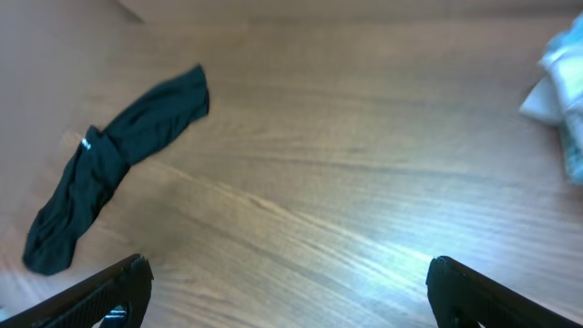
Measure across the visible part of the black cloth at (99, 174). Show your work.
Physical span ≈ 60.8 cm
Endpoints: (22, 259), (197, 66)
Span in pixels = √((197 − 22)² + (259 − 66)²) = 261 px
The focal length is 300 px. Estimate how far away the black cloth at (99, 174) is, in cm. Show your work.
Depth = focal length × physical span ÷ span in pixels = 300 × 60.8 ÷ 261 = 69.9 cm
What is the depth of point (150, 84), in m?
0.748
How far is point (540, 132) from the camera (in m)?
0.363
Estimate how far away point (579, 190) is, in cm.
32.8
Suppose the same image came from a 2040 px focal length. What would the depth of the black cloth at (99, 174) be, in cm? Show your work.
Depth = focal length × physical span ÷ span in pixels = 2040 × 60.8 ÷ 261 = 475.2 cm
